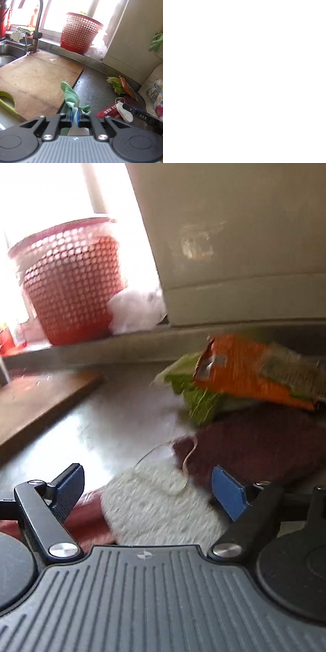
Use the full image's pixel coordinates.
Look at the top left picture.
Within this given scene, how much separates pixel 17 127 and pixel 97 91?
1.071 feet

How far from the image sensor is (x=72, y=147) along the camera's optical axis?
49mm

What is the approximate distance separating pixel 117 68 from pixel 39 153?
55.5cm

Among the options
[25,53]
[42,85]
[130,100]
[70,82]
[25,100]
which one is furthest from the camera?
[25,53]

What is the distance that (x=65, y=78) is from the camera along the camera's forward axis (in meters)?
0.333

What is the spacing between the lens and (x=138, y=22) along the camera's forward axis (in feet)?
1.180

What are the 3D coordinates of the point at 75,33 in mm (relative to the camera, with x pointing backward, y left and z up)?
(-431, 26, 241)

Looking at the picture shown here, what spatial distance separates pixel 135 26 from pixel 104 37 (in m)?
0.229

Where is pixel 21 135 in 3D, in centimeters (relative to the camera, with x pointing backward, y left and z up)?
(-5.2, 4.5, -4.0)

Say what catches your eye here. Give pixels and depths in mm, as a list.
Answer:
- faucet (37,25): 382 mm
- orange packet (127,86): 417 mm
- cutting board (32,82): 252 mm
- red basket (79,33): 430 mm

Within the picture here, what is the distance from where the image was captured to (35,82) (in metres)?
0.259

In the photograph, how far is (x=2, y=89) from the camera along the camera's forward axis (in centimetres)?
18.3

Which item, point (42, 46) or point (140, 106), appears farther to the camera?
point (42, 46)

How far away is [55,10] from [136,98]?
0.810m

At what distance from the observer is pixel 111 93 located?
0.389 m

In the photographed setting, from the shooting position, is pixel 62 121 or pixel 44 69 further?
pixel 44 69

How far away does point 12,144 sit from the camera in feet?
0.131

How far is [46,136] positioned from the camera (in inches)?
2.23
